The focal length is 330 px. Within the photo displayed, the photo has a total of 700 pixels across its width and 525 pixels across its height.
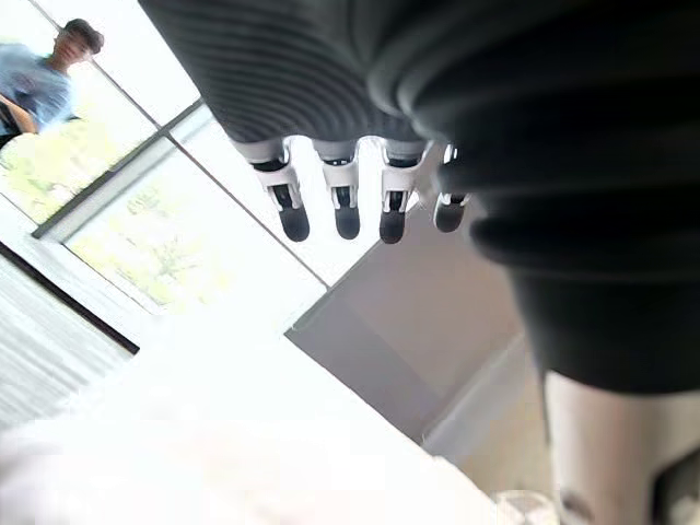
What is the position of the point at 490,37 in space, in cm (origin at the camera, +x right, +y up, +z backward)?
(1.8, 3.3, -4.6)

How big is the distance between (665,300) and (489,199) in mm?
33

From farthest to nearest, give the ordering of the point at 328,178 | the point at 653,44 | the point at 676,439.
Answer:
the point at 328,178 > the point at 676,439 > the point at 653,44

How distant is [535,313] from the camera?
0.226ft

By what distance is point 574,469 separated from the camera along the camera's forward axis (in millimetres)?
76

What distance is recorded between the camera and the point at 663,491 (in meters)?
0.066

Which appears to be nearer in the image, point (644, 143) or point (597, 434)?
point (644, 143)

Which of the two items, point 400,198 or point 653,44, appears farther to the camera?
point 400,198

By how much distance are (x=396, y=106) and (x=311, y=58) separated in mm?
19

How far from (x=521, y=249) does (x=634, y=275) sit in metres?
0.017

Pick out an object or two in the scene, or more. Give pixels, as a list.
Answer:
- tall glass window [165,242]

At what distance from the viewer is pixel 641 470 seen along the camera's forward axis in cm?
6.6

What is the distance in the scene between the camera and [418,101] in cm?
6.0

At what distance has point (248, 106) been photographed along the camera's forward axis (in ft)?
0.270

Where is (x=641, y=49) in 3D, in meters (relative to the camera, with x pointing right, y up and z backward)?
(0.036, 0.028, -0.042)

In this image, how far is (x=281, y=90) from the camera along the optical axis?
0.076 metres

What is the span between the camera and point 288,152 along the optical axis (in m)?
0.114

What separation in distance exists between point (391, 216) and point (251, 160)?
82mm
